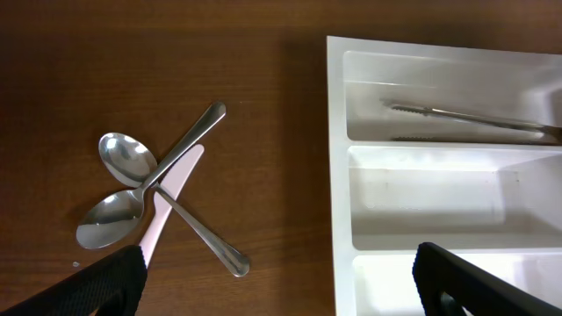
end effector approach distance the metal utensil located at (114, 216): 6 inches
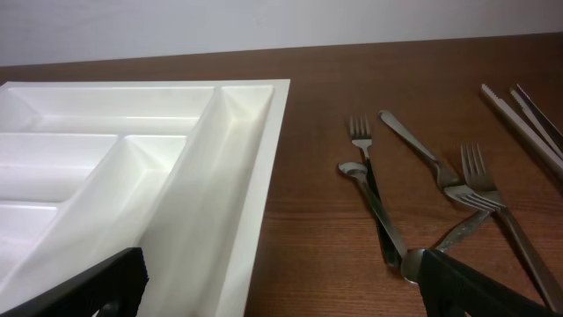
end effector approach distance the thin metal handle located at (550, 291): 3 inches
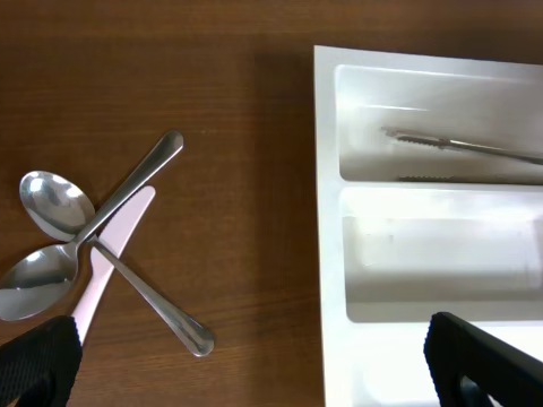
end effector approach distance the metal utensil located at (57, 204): 7 inches
